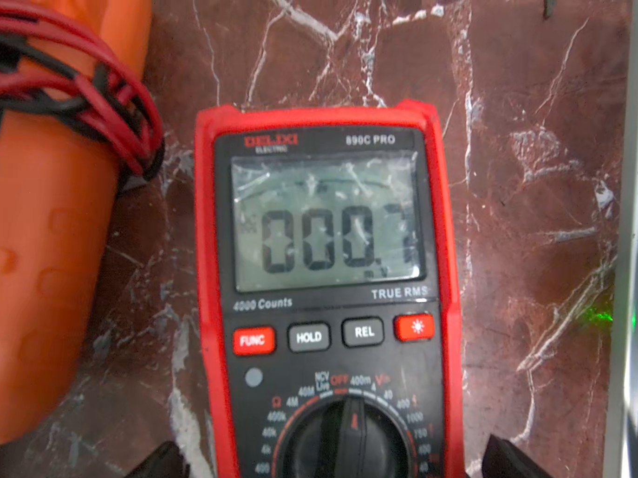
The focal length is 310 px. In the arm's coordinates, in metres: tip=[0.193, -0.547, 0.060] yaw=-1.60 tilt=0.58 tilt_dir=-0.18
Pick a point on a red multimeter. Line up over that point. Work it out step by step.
Red multimeter: pixel (330, 283)
Spot straight below the gripper: (334, 452)
Offset right in the picture ≈ -0.001 m
Offset up in the picture ≈ 0.048 m
Picture right, in the arm's axes = (cos(yaw), sin(yaw)) = (cos(-1.60), sin(-1.60)) = (-0.029, -1.000)
Picture up, in the arm's axes = (-sin(yaw), cos(yaw)) = (1.000, -0.029)
Move = offset right × picture right + offset up × picture up = -0.001 × (-0.029, -1.000) + 0.048 × (1.000, -0.029) = (0.048, 0.000) m
Target = tip + move = (0.193, -0.547) + (0.048, 0.000) = (0.241, -0.547) m
Distance to move = √(0.048² + 0.000²) = 0.048 m
Already lined up (within 0.02 m)? 0.048 ≥ 0.02, so no
